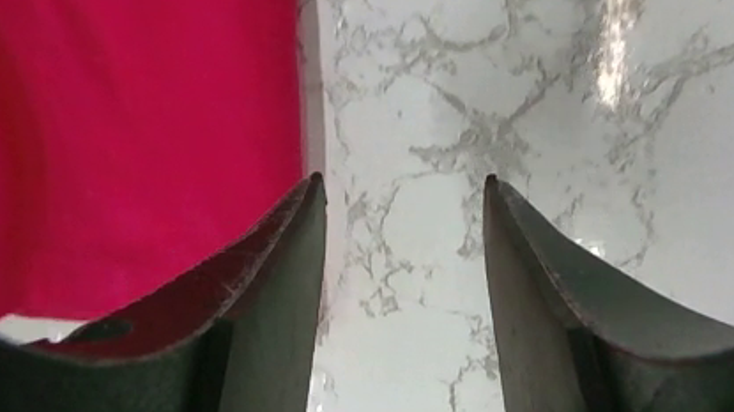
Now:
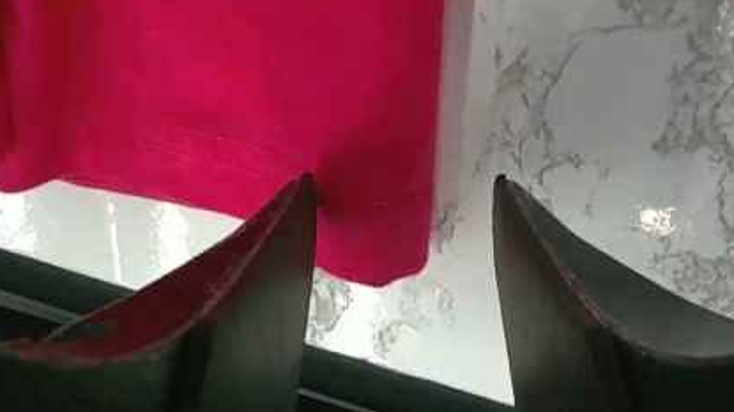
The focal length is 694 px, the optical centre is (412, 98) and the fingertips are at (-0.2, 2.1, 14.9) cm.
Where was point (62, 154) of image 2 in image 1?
[19, 293]
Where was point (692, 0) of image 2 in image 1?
[467, 154]
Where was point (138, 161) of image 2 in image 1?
[80, 292]
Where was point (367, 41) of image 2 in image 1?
[252, 196]
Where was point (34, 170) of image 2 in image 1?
out of view
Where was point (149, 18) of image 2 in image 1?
[87, 184]
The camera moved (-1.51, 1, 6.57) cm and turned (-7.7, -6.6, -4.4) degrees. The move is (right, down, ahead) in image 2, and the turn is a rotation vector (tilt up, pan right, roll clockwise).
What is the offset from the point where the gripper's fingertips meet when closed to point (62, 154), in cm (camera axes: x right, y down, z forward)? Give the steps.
Same point in image 1: (19, 293)
Lens distortion: too large to triangulate
Estimated depth ≈ 18.1 cm
Right of the camera = (x - centre x) × depth / focal length = (62 - 412) × 18.1 / 694 = -9.1 cm
Down from the camera = (y - centre y) × depth / focal length = (154 - 98) × 18.1 / 694 = 1.5 cm
From the fingertips = (right, down, depth) - fingertips = (-9.1, 1.5, 18.1) - (-0.2, 2.1, 14.9) = (-8.9, -0.6, 3.2) cm
Would closing now pinch that exact spot? no
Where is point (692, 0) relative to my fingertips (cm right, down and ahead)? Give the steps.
Same point in image 1: (467, 154)
Lens distortion: small
Without the rotation = (467, 154) rotated by (7.7, 6.6, 4.4) degrees = (547, 68)
Shift in x = 547 - 692 = -145 px
Pixels from centre = 547 - 412 = 135 px
Depth = (focal length × move right - pixels from centre × move ahead) / shift = (694 × (-1.51) - 135 × 6.57) / (-145) = (-1047.94 - 886.95) / (-145) = -1934.89 / (-145) = 13.3 cm
Right of the camera = (x - centre x) × depth / focal length = (692 - 412) × 13.3 / 694 = 5.4 cm
Down from the camera = (y - centre y) × depth / focal length = (0 - 98) × 13.3 / 694 = -1.9 cm
From the fingertips = (right, down, depth) - fingertips = (5.4, -1.9, 13.3) - (-0.2, 2.1, 14.9) = (5.6, -4.0, -1.6) cm
Would closing now pinch that exact spot? no
